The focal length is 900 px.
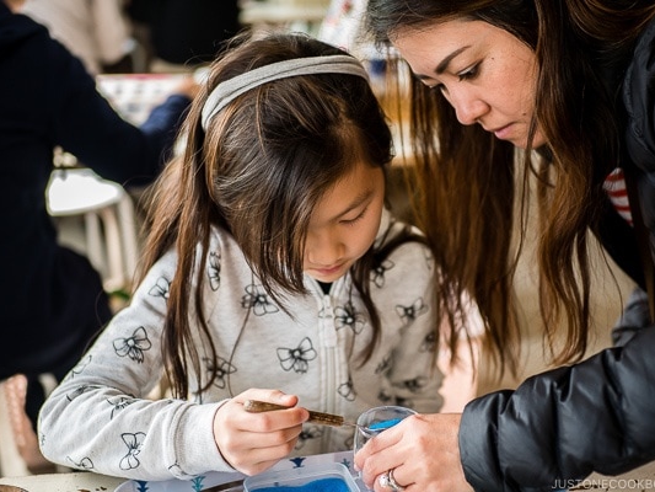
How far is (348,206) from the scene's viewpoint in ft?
3.95

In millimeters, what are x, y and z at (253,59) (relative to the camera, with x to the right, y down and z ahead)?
(-100, -253, 1233)

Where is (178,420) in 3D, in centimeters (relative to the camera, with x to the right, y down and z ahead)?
(-19, 22, 113)

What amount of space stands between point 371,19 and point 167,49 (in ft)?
9.02

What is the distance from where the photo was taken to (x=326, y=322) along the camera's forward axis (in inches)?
54.4

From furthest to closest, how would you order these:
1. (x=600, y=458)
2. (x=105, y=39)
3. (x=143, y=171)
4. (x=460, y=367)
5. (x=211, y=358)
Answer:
(x=105, y=39), (x=143, y=171), (x=460, y=367), (x=211, y=358), (x=600, y=458)

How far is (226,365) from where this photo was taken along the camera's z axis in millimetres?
1399

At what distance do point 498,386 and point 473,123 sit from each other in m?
0.59

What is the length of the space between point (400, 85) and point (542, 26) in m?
0.43

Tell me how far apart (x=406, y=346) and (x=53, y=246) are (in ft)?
2.91

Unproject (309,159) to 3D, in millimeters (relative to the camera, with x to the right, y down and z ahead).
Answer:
(-24, -112, 1173)

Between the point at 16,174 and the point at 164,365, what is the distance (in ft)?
2.40

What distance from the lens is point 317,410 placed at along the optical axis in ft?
4.63

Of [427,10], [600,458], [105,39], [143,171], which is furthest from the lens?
[105,39]

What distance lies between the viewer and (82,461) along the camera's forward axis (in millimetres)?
1143

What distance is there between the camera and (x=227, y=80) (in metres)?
1.22

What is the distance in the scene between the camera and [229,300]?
4.52 ft

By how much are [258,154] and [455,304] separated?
19.5 inches

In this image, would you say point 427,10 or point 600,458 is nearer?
point 600,458

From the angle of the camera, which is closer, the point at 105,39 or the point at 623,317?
the point at 623,317

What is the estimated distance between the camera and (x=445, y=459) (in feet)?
3.30

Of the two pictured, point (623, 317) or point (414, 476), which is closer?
point (414, 476)

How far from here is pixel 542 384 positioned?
94cm
